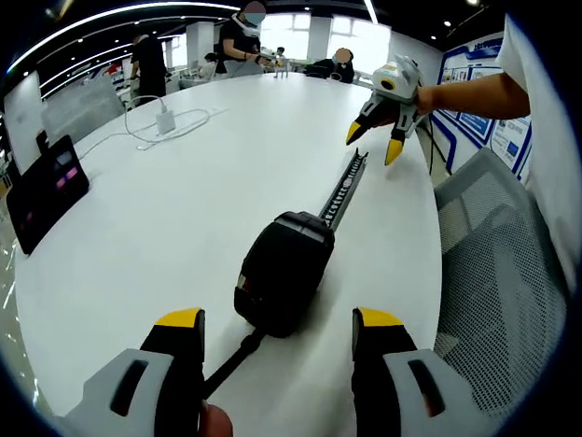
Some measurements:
**Question:** How far does the camera sit from the point at (250, 254)?
A. 10 centimeters B. 16 centimeters
**Answer:** A

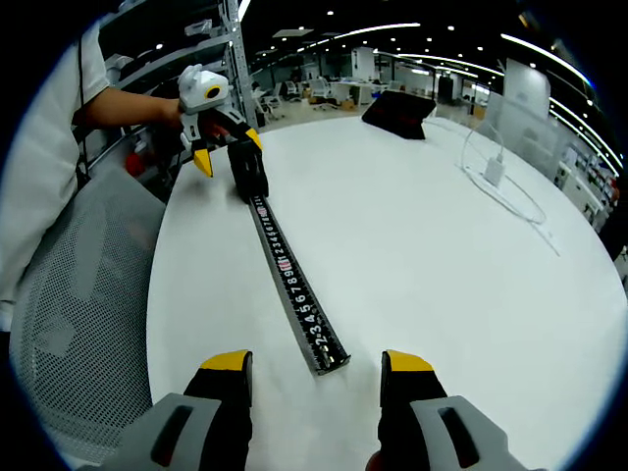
**Question:** How far does the camera sit from the point at (367, 411)?
A. 6 centimeters B. 20 centimeters C. 37 centimeters D. 11 centimeters
**Answer:** D

